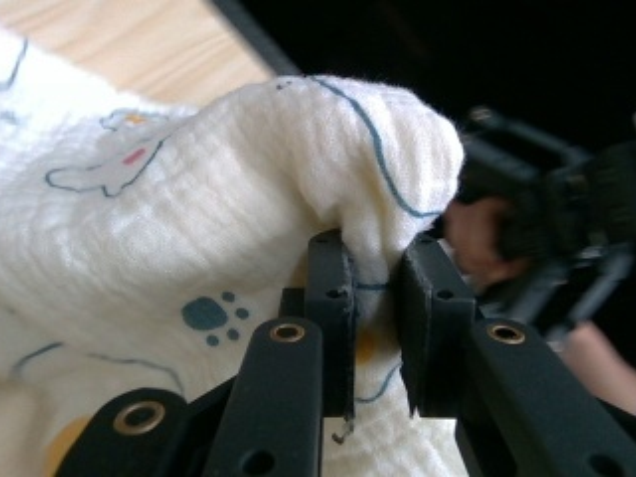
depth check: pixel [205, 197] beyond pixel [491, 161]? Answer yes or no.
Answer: No
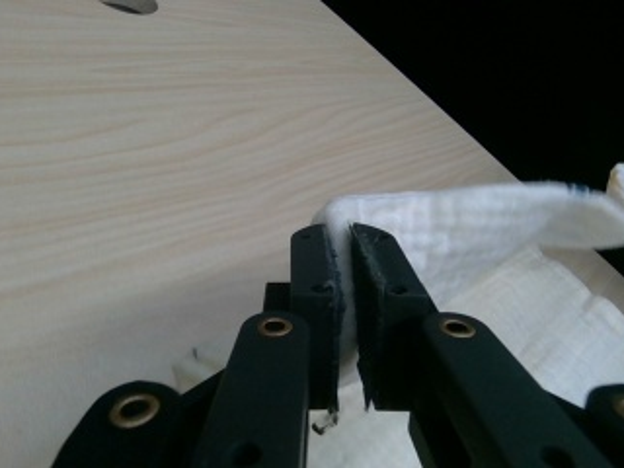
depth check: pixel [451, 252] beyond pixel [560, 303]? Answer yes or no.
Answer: No
